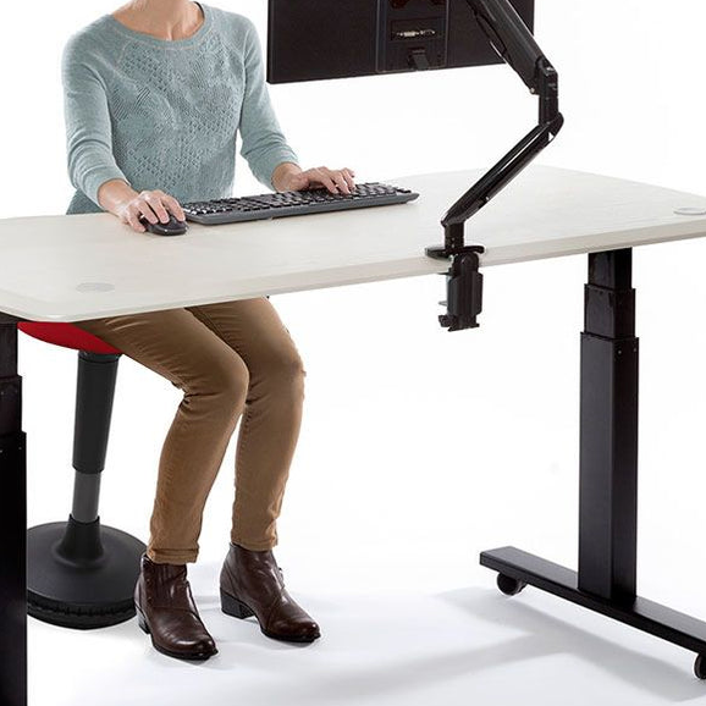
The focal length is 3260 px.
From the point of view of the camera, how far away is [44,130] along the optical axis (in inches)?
308

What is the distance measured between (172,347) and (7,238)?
0.39 m

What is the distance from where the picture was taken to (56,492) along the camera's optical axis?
676 cm

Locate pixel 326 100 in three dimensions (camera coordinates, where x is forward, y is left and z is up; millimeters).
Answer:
(8169, 66, 632)

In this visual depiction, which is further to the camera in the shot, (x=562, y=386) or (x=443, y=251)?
(x=562, y=386)

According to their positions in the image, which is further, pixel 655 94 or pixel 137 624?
pixel 655 94

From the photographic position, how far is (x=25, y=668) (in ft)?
16.0

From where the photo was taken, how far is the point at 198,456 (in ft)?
17.7

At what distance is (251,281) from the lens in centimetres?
460

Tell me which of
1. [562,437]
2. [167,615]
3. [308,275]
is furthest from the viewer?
[562,437]

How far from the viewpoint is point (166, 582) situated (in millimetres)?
5537

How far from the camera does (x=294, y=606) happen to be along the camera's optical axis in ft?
18.6

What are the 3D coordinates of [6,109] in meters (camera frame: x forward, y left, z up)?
(7.75, 0.82, 0.58)

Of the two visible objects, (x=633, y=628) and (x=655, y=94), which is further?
(x=655, y=94)

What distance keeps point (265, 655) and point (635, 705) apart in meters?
0.66

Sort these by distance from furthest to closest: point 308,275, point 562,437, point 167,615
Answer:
point 562,437, point 167,615, point 308,275

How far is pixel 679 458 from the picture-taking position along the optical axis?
23.2ft

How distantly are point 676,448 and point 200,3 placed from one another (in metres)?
1.92

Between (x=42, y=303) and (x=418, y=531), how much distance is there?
2181mm

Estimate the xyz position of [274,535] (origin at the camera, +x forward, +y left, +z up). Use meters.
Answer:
(5.71, 0.14, -0.32)

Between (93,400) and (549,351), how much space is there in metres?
2.35

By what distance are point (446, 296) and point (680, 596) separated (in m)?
1.26

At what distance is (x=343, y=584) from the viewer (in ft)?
19.8
